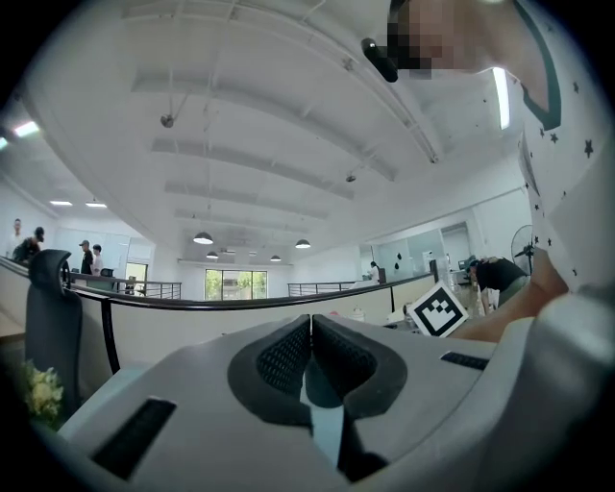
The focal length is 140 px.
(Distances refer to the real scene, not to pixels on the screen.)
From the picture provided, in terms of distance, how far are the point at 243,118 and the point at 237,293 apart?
18.773 ft

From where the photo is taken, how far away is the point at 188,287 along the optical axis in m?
4.896

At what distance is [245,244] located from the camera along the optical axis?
6307 mm

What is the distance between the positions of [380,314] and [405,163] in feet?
12.091

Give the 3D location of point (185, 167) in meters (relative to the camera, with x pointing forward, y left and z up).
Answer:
(2.635, 2.927, 1.829)

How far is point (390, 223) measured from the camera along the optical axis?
3623 millimetres

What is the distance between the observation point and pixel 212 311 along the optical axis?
0.491 metres

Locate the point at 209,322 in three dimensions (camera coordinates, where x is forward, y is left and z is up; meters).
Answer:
(0.472, 0.390, -0.314)

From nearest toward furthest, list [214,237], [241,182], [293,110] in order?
[293,110] < [241,182] < [214,237]

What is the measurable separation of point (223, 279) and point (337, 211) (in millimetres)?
5260

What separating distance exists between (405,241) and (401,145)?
3.406m

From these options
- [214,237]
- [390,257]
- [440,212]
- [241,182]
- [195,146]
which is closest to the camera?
[195,146]

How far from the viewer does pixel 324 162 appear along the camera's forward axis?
10.490 ft

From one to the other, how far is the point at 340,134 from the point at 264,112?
1435 mm

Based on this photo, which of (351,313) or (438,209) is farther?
(438,209)

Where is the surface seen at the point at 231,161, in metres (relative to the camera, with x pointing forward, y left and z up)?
(2.723, 1.686, 1.799)

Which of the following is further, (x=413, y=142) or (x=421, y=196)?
(x=421, y=196)

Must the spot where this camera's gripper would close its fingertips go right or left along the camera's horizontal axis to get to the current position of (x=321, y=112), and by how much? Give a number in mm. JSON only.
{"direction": "right", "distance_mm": 216}

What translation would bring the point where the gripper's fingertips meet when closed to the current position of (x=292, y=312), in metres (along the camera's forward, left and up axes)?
(0.558, 0.083, -0.286)

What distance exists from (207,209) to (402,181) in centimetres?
603.8

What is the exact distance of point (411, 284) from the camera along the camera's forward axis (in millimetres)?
1454

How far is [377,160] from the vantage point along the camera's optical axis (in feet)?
9.781

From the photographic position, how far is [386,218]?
146.10 inches

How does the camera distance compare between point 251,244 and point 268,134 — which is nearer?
point 268,134

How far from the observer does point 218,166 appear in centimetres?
291.5

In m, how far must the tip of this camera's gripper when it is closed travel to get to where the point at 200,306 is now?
0.610

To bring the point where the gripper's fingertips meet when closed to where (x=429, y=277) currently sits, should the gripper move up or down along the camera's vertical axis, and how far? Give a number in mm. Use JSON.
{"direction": "down", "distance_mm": 493}
